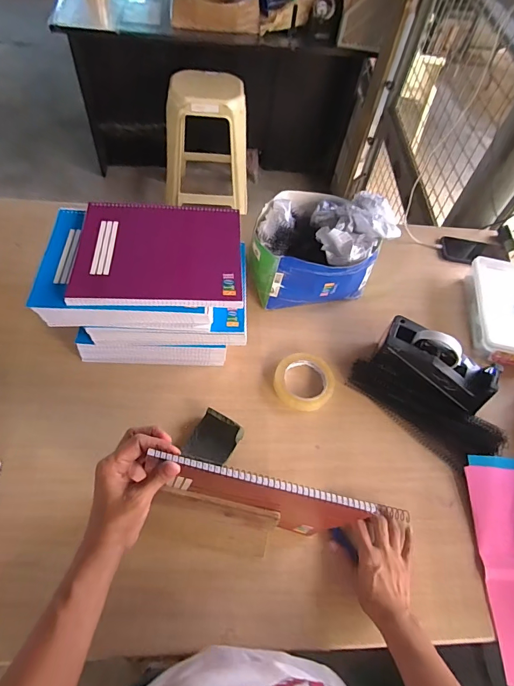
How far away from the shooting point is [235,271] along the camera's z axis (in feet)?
1.987

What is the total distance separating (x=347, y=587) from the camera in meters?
0.542

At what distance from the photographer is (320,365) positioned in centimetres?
74.0

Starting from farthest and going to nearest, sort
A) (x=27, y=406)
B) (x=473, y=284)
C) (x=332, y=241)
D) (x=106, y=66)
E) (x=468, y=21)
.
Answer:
(x=106, y=66) > (x=468, y=21) > (x=473, y=284) > (x=332, y=241) > (x=27, y=406)

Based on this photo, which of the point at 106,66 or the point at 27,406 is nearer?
the point at 27,406

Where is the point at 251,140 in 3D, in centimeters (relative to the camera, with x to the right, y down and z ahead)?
(-3.7, -131.9, 255.5)

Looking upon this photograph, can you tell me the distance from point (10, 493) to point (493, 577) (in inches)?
28.92

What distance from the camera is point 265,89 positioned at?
217.6cm

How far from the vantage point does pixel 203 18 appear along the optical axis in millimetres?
1867

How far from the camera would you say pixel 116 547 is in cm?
36.4

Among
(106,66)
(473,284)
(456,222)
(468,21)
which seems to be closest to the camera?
(473,284)

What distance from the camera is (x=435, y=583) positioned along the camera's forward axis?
1.866 ft

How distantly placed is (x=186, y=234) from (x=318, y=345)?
332 mm

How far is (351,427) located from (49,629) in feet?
1.618

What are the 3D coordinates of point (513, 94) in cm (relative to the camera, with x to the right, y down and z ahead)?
(62.4, -60.6, 95.5)

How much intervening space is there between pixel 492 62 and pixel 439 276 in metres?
0.628

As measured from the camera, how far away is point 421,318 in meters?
0.827

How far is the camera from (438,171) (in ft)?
4.306

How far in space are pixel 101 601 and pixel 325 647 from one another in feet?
1.032

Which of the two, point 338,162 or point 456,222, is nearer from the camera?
point 456,222

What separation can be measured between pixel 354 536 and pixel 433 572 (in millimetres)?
137

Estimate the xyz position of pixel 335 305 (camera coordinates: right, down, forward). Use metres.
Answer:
(0.168, -0.080, 0.841)

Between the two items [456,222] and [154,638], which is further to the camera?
[456,222]
